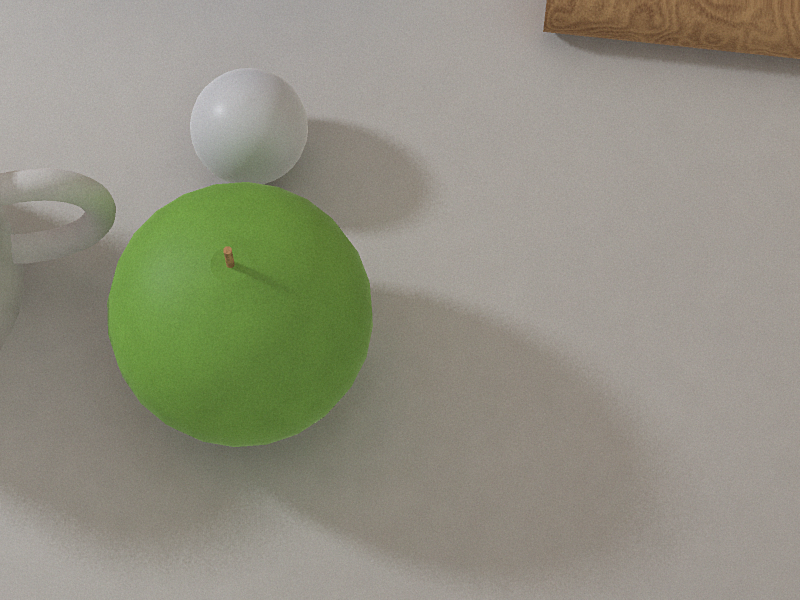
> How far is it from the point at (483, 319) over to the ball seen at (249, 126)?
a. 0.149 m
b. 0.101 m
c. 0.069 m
b
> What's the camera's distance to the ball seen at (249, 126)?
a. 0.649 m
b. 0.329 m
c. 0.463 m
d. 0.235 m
a
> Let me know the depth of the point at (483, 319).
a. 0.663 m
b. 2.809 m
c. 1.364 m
a
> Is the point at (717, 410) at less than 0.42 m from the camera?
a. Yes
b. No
b
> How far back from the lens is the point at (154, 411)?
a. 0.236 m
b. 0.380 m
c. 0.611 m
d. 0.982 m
c
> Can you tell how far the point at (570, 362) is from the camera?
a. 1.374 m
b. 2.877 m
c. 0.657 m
c
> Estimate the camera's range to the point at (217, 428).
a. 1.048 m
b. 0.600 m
b
